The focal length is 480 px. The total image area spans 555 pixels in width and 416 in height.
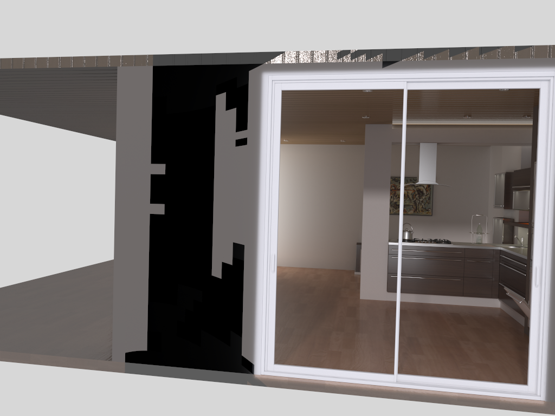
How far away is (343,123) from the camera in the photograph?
7.39m

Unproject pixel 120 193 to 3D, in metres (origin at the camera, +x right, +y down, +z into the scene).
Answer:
(-1.43, -0.14, 4.38)

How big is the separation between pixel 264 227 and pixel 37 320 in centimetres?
336

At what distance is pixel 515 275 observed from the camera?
6306mm

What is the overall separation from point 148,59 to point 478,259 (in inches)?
212

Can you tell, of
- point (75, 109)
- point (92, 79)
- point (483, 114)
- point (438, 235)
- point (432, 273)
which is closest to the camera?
point (92, 79)

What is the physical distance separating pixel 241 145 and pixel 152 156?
0.83 meters

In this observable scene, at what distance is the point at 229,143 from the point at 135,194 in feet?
3.25

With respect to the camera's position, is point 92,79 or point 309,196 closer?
point 92,79

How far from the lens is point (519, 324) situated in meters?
6.15

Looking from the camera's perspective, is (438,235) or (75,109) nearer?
(75,109)

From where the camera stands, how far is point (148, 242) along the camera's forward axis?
4.34m

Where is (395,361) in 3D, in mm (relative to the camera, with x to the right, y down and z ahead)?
(992, 1287, 4025)

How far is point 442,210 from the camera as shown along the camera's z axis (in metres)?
10.0

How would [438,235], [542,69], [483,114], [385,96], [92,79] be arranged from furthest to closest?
1. [438,235]
2. [483,114]
3. [385,96]
4. [92,79]
5. [542,69]

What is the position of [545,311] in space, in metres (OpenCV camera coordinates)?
(2.11, 0.81, 3.79)

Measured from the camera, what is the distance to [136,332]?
438cm

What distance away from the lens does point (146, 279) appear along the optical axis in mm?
4357

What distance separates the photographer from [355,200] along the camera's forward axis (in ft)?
33.9

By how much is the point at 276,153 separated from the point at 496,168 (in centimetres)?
677

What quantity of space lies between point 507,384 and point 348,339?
1.77 metres

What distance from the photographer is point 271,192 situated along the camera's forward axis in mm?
4174

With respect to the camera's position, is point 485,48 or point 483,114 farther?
point 483,114
